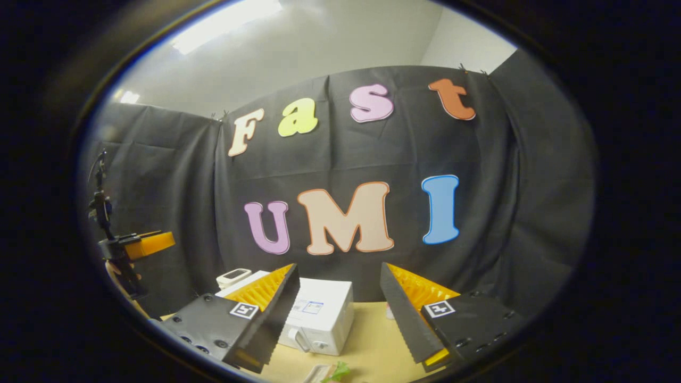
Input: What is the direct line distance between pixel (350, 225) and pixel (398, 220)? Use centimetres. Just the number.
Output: 18.5
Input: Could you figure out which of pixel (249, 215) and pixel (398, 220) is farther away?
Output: pixel (249, 215)
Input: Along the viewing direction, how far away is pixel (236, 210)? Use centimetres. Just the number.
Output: 80.4
